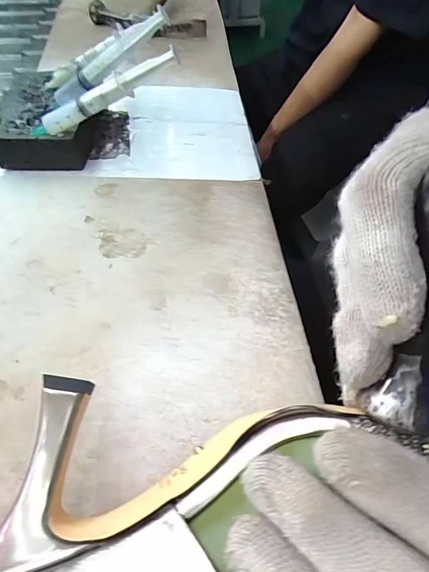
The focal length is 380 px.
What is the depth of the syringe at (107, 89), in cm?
31.1
